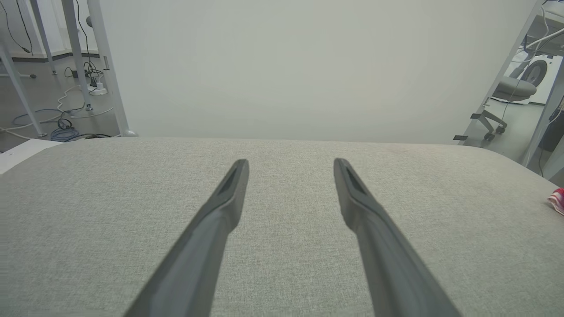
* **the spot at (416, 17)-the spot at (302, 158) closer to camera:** The spot at (302, 158)
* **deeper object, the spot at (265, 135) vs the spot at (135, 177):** The spot at (265, 135)
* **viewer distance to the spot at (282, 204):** 27.8 cm
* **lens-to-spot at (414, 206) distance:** 30.1 cm
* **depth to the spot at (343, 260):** 22.0 cm
